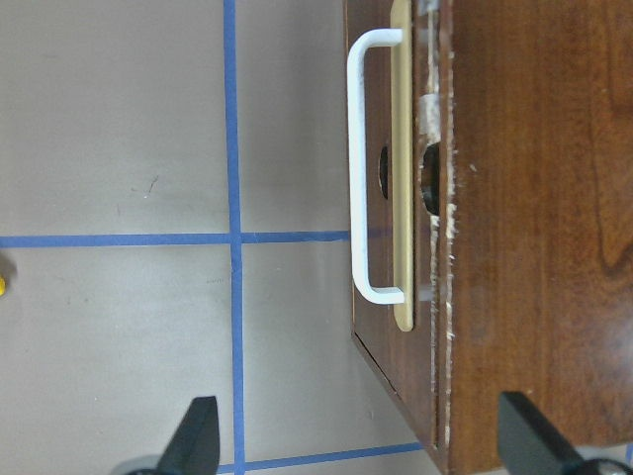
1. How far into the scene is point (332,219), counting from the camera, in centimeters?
44.3 centimetres
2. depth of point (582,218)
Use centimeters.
25.1 centimetres
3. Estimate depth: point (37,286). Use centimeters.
40.3 centimetres
